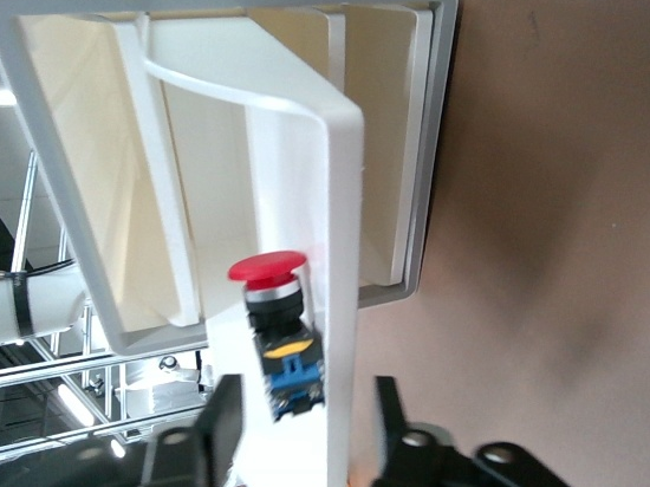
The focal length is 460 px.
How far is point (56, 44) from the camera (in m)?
0.322
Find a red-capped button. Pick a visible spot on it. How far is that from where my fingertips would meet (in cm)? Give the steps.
Where the fingertips would meet: at (305, 415), depth ≈ 16.4 cm
Red-capped button: at (266, 270), depth ≈ 21.4 cm
Forward = object depth - fingertip depth = 21.4 - 16.4 = 5.0 cm
Right of the fingertips ≈ -2.1 cm
Down from the fingertips ≈ -4.9 cm
Total distance = sqrt(forward^2 + right^2 + down^2) = sqrt(5.0^2 + (-2.1)^2 + (-4.9)^2) = 7.3 cm
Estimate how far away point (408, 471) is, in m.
0.100
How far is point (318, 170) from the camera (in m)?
0.142
